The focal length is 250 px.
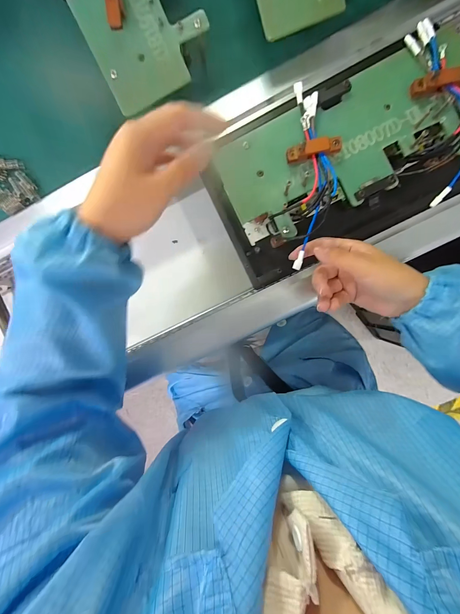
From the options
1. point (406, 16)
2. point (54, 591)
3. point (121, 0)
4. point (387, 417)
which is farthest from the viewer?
point (406, 16)

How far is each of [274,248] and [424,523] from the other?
29.3 cm

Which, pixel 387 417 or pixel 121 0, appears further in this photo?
pixel 121 0

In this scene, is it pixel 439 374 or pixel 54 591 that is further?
pixel 439 374

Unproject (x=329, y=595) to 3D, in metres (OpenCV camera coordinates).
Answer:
(0.059, 0.171, 0.144)

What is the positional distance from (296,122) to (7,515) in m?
0.460

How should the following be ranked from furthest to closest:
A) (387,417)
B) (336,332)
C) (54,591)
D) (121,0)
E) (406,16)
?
1. (336,332)
2. (406,16)
3. (121,0)
4. (387,417)
5. (54,591)

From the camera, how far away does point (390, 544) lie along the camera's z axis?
0.133 metres

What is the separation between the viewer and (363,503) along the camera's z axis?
0.151 meters

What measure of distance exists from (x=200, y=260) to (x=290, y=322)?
22.9 cm

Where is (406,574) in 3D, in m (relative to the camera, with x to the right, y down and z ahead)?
(0.089, 0.135, 0.122)

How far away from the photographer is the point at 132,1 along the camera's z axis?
291mm

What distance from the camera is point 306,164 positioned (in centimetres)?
30.0

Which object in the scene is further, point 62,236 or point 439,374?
point 439,374

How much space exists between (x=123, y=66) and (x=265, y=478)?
17.69 inches

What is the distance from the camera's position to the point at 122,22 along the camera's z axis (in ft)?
0.937

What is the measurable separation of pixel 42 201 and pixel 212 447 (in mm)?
409

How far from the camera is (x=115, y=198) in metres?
0.199

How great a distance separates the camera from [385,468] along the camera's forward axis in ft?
0.614

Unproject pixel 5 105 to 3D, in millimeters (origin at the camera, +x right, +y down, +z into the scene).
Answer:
(-321, -286, 374)

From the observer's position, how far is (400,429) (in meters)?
0.233

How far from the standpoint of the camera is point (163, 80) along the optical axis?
0.308 meters

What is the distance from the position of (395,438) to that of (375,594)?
0.124 meters
